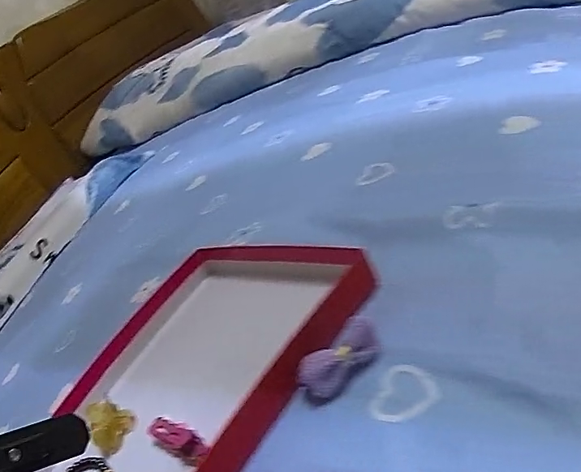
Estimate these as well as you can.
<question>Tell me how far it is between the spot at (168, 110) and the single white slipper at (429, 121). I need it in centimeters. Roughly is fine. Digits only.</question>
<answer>Not in this picture</answer>
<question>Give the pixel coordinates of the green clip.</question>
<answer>No green clip in view</answer>
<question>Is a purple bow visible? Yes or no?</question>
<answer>Yes</answer>
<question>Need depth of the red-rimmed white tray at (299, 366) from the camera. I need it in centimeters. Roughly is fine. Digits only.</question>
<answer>28</answer>
